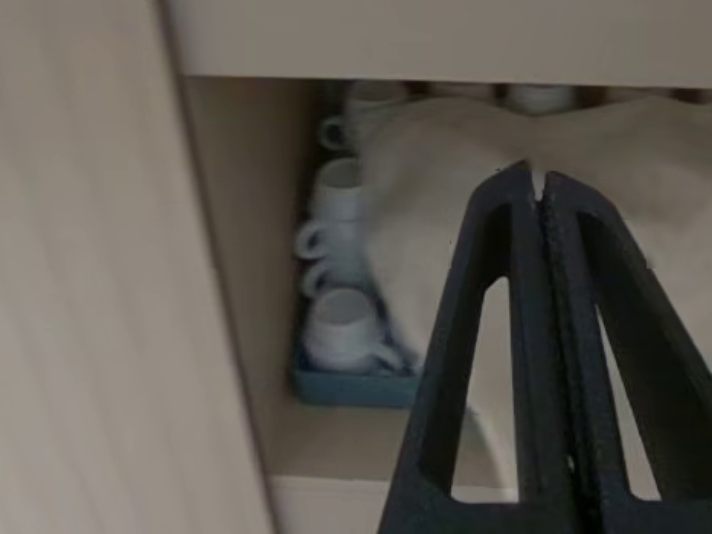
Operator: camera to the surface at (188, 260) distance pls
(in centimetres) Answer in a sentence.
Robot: The surface at (188, 260) lies at roughly 69.8 centimetres from the camera.
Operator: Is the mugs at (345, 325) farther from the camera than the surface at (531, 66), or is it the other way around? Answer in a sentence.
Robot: Looking at the mugs at (345, 325) and the surface at (531, 66), the one further back is the mugs at (345, 325).
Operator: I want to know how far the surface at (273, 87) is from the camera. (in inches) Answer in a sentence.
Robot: The range from the camera to the surface at (273, 87) is 32.6 inches.
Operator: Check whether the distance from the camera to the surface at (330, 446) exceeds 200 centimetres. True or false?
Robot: false
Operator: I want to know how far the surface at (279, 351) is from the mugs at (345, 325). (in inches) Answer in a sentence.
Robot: The surface at (279, 351) and the mugs at (345, 325) are 2.4 inches apart.
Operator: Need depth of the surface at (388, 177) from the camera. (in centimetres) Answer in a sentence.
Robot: The surface at (388, 177) lies at roughly 87.4 centimetres from the camera.
